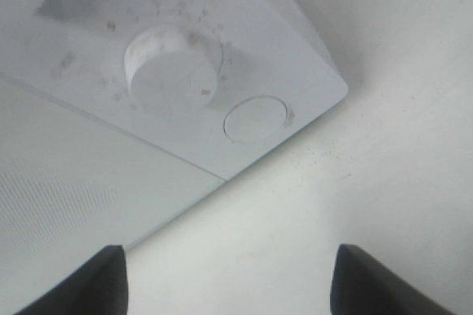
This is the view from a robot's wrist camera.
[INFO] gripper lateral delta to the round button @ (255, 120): right 2 cm
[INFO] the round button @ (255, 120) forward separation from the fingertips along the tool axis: 11 cm
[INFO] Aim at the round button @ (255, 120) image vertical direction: up
